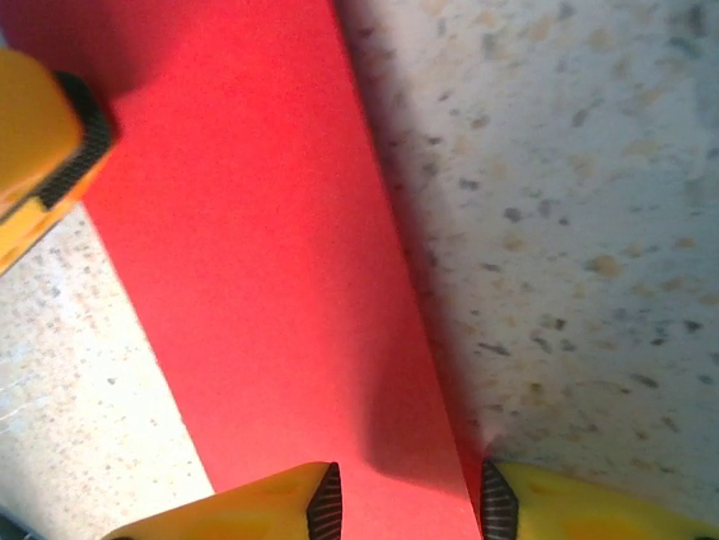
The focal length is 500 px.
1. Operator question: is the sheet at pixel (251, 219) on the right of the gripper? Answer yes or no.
No.
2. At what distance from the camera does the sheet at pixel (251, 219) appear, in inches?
3.9 in.
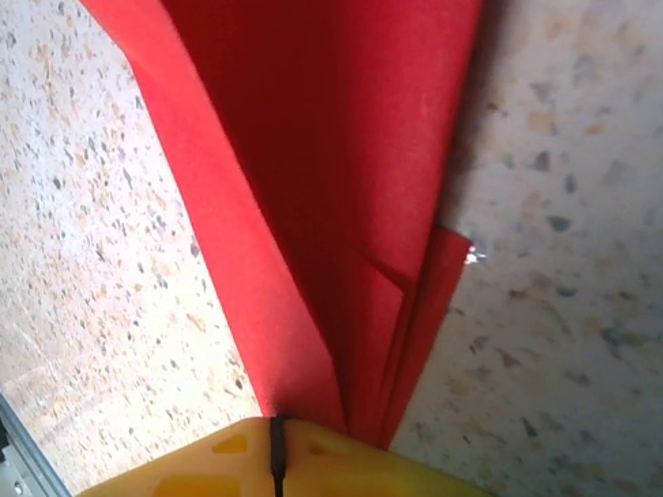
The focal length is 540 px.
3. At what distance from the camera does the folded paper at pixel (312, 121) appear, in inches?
2.4 in.
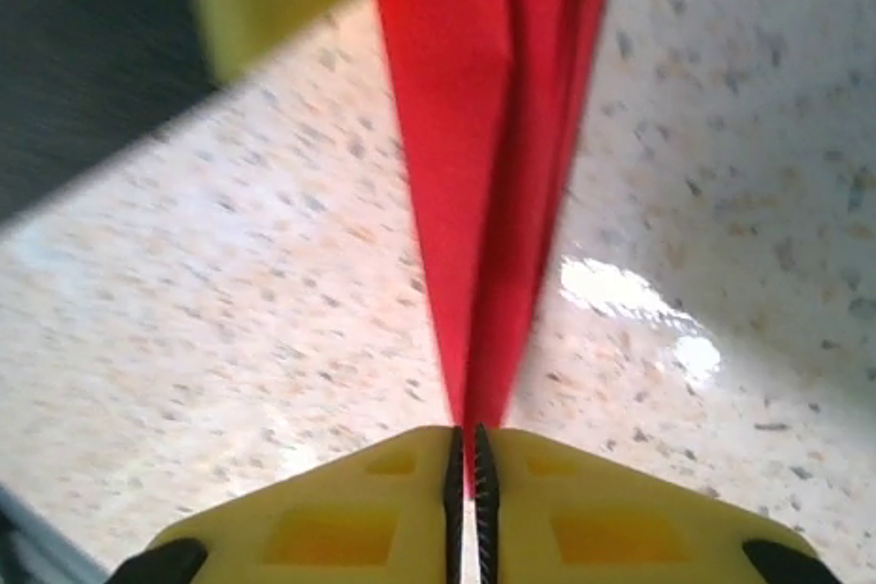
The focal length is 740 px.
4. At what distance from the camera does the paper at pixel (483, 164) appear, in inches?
4.5 in.
